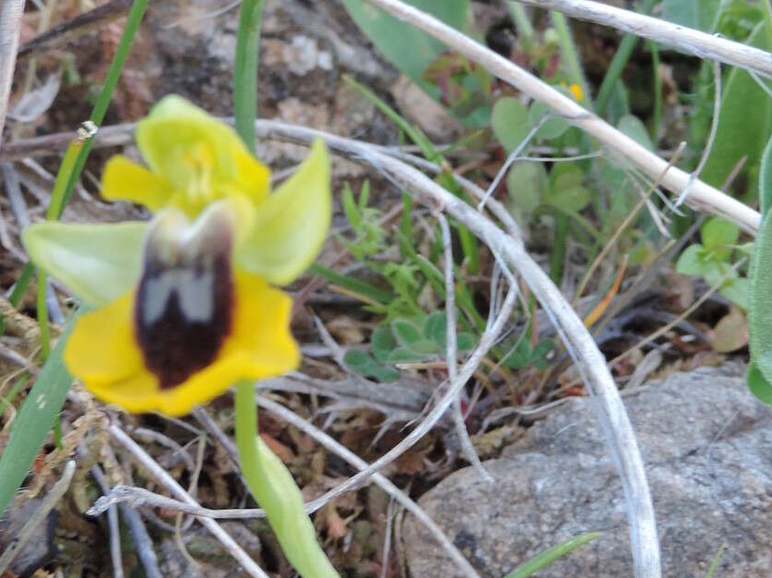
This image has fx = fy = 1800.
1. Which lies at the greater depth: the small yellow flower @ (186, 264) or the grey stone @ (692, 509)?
grey stone
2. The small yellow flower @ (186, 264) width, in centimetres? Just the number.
1.9
